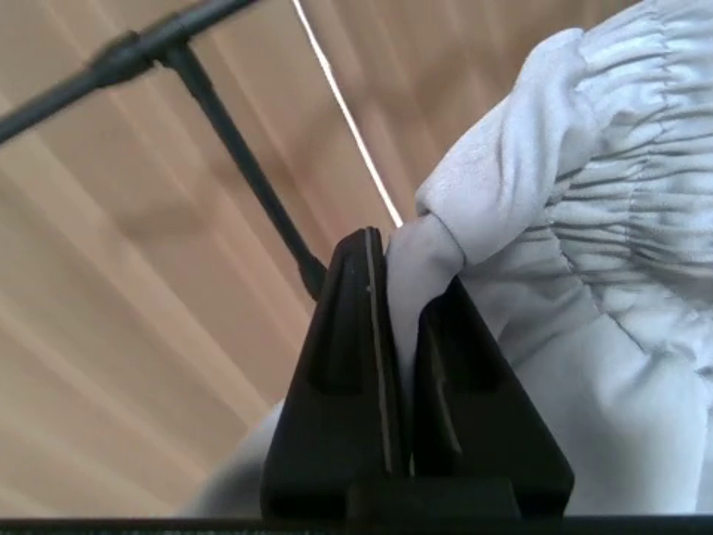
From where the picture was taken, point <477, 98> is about 702 millimeters away.
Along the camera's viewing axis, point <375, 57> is 640 millimeters out.
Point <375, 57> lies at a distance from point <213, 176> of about 273 millimeters.
